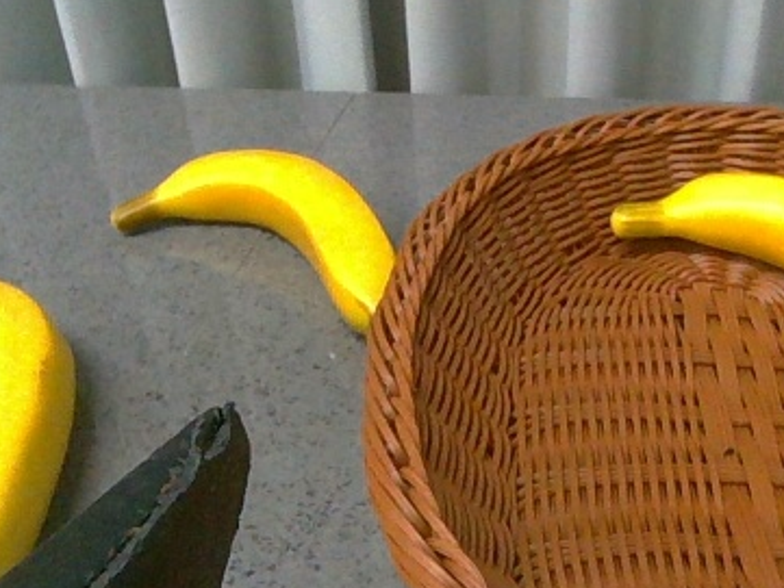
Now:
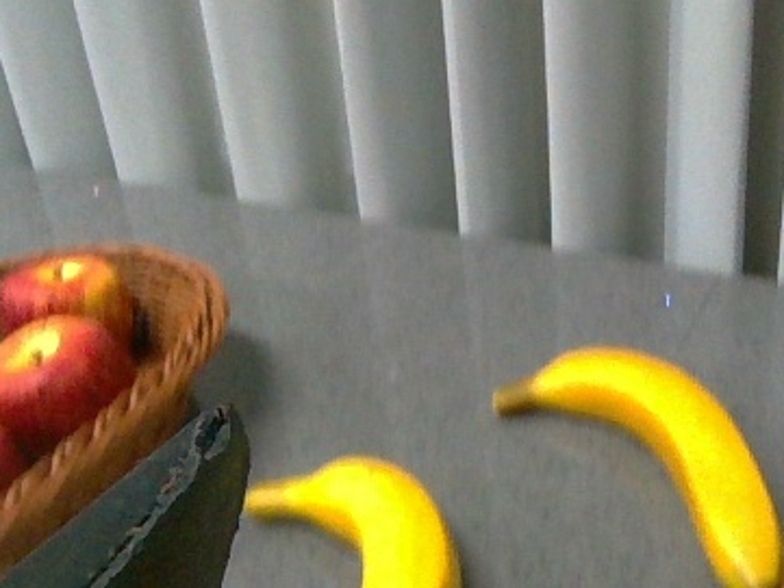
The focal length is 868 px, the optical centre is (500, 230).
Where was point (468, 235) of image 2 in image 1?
[84, 85]
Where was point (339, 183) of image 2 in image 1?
out of view
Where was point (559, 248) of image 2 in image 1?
[188, 88]
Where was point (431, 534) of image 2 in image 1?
[30, 325]
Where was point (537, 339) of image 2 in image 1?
[164, 166]
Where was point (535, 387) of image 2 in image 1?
[155, 197]
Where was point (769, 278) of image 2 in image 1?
[404, 92]
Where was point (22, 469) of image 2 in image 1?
out of view
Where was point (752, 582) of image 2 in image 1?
[375, 311]
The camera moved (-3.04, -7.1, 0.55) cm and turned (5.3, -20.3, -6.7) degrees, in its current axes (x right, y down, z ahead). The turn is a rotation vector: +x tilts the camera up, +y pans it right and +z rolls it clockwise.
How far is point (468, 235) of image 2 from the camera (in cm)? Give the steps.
Match in image 1: (84, 85)
Lens distortion: small
Corrected for the turn = (84, 85) rotated by (-5.3, 20.3, 6.7) degrees = (434, 151)
Disparity in y = 151 - 235 = -84 px
Pixels from centre = 151 - 230 = -79 px
Depth = (focal length * move down - pixels from centre * move ahead) / disparity = (868 * (-7.1) - (-79) * 0.55) / (-84) = (-6162.8 - (-43.45)) / (-84) = -6119.35 / (-84) = 72.8 cm
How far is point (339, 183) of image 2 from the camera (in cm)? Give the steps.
Match in image 1: out of view, so can't triangulate
Depth by eye: about 78.3 cm
